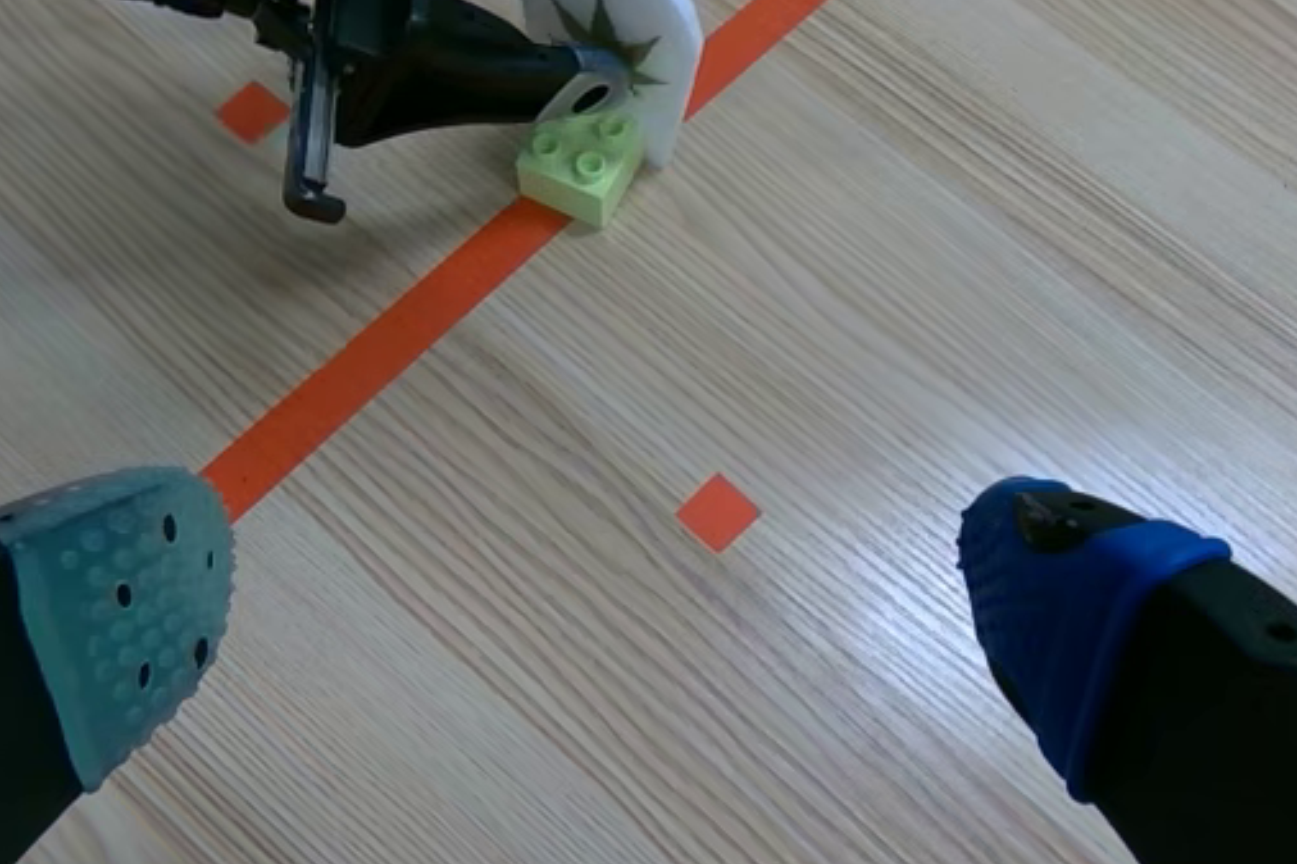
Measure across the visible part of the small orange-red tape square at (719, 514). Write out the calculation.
True size ≈ 1.9 cm
Endpoints: (697, 492), (740, 535)
Size in pixels = √((740 − 697)² + (535 − 492)²) = 61 px
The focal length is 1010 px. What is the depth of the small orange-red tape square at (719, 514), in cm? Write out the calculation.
Depth = focal length × true size ÷ size in pixels = 1010 × 1.9 ÷ 61 = 31.5 cm
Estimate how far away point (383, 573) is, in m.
0.299
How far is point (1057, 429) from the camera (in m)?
0.335
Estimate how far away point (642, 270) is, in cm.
34.0
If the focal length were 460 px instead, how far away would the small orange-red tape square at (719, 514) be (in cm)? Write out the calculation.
Depth = focal length × true size ÷ size in pixels = 460 × 1.9 ÷ 61 = 14.3 cm
